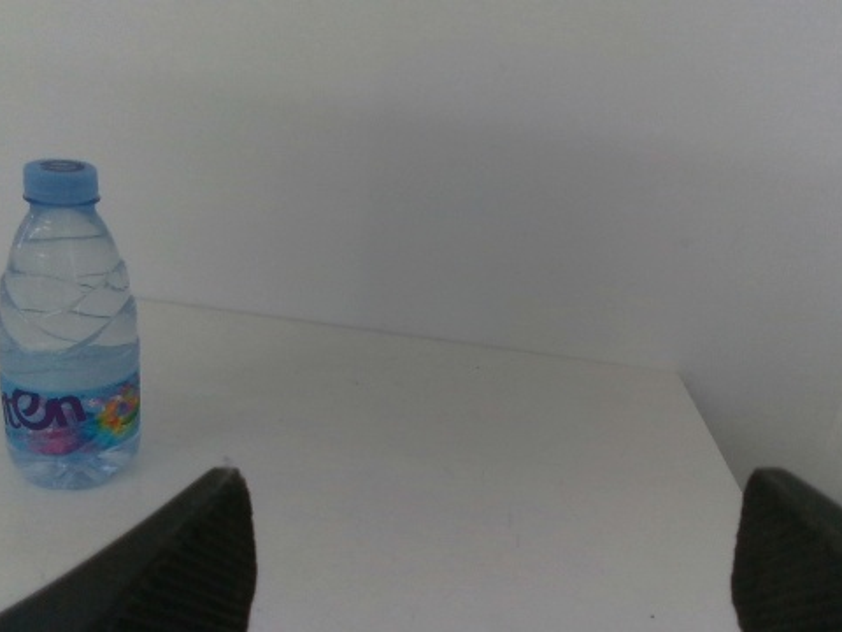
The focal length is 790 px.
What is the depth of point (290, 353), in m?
0.604
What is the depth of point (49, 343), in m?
0.380
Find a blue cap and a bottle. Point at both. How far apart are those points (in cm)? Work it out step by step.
Blue cap: at (62, 185), depth ≈ 36.7 cm
Bottle: at (65, 332), depth ≈ 38.1 cm
Difference across the image ≈ 6.8 cm
Depth difference = 38.1 - 36.7 = 1.4 cm
Distance = √(difference across the image² + depth difference²) = √(6.8² + 1.4²) = 6.9 cm
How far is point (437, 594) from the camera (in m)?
0.388
